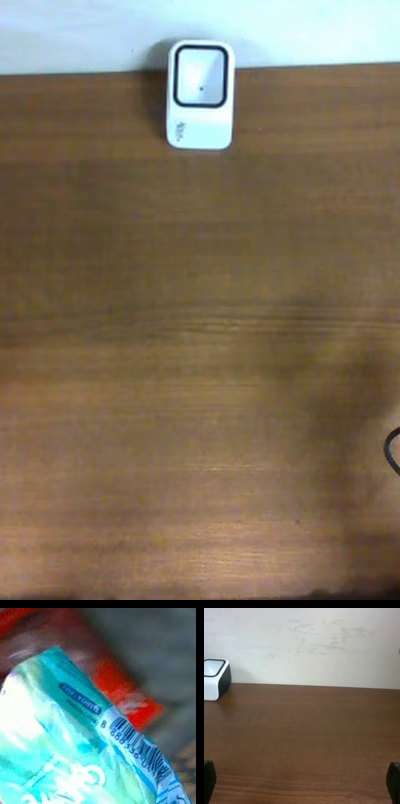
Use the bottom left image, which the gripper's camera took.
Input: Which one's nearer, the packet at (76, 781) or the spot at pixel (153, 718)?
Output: The packet at (76, 781)
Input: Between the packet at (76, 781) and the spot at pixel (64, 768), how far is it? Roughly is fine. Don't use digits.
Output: Six millimetres
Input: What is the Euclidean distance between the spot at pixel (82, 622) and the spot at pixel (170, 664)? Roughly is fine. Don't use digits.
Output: Ninety-four millimetres
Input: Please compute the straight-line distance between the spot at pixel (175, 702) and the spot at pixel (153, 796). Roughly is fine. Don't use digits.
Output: Two hundred fifty-two millimetres
